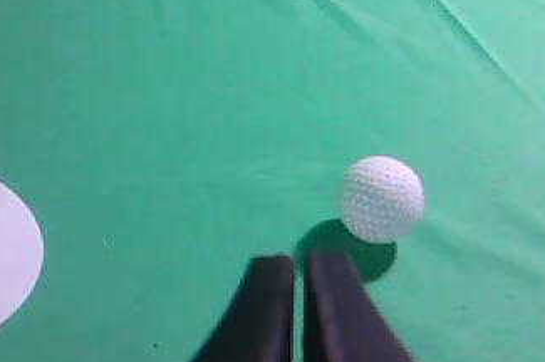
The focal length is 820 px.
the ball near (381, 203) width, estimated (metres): 0.037
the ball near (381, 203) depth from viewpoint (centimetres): 36.8
